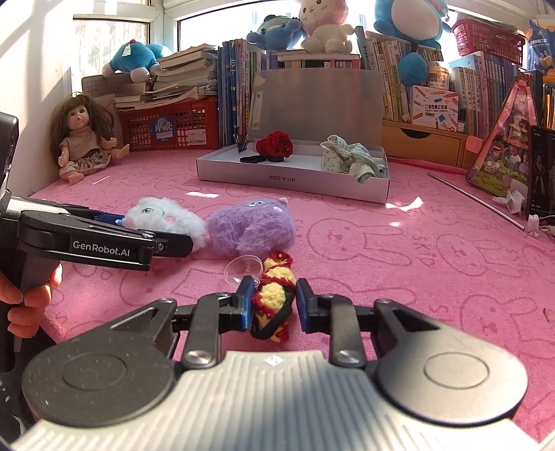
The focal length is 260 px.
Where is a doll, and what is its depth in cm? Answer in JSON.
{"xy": [83, 144], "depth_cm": 52.0}
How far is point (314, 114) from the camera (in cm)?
55.8
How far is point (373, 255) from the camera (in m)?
0.227
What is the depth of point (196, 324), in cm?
7.2
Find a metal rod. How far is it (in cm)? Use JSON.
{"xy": [447, 184], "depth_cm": 40.7}
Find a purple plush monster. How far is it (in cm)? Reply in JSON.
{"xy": [253, 227], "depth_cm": 21.6}
